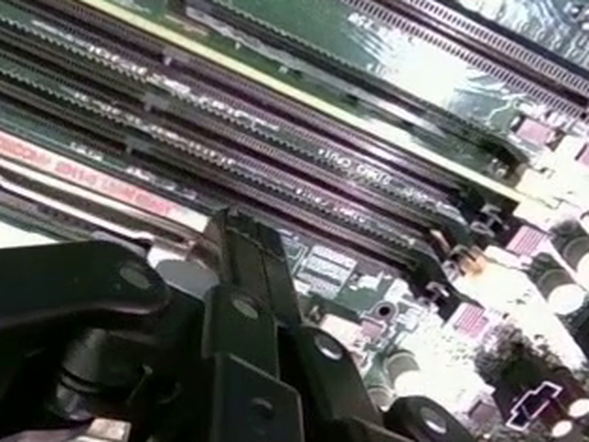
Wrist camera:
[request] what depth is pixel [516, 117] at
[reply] Pixel [516, 117] sits about 169 mm away.
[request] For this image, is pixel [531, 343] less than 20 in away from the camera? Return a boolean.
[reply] True
